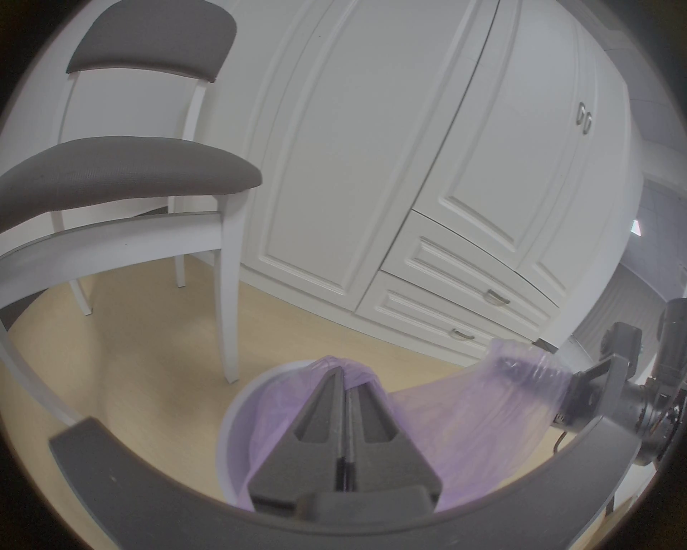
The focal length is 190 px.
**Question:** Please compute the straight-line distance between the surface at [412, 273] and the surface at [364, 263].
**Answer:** 0.139 meters

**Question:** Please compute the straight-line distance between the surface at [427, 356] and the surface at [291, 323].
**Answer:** 0.541 meters

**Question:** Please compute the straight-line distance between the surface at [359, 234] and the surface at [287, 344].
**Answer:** 0.370 meters

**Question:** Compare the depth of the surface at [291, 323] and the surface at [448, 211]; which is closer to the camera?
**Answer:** The surface at [448, 211]

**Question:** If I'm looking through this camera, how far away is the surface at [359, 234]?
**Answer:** 0.478 meters

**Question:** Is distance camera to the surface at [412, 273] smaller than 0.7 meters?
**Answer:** Yes

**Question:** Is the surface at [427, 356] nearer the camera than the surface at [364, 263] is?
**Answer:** No

